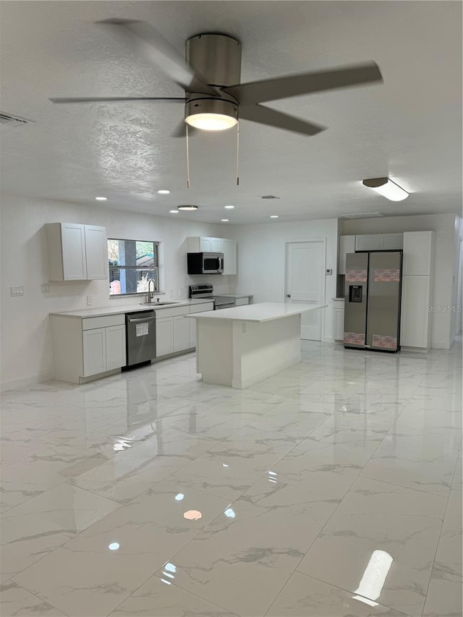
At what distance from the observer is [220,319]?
17.0 ft

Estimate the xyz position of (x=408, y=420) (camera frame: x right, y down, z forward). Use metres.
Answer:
(1.70, 1.08, 4.08)

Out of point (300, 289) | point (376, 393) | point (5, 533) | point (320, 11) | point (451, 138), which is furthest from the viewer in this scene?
point (300, 289)

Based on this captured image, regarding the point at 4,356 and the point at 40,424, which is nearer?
the point at 40,424

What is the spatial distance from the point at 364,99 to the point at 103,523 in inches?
109

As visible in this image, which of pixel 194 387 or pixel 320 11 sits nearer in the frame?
pixel 320 11

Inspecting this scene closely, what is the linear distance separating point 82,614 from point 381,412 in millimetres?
3308

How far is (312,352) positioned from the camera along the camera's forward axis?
7.39 meters

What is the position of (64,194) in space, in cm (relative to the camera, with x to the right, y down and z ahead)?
(-202, -138, 514)

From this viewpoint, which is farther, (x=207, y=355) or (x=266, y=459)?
(x=207, y=355)

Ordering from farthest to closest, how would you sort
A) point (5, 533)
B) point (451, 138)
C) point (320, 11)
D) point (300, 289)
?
point (300, 289) → point (451, 138) → point (5, 533) → point (320, 11)

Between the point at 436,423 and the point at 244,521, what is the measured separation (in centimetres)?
242

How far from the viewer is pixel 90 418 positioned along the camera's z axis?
4.15 m

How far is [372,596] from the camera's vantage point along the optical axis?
1909 millimetres

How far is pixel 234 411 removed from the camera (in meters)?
4.38

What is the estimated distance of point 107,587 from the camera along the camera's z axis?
1954 mm

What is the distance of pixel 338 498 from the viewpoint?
107 inches

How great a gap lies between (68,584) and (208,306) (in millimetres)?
5821

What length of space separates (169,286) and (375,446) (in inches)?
199

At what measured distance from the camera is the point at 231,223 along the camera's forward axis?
905 cm

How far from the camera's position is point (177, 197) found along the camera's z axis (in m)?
5.36

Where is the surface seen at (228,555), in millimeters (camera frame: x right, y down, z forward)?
(-17, 1268, 2176)

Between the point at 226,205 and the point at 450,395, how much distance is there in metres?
3.86
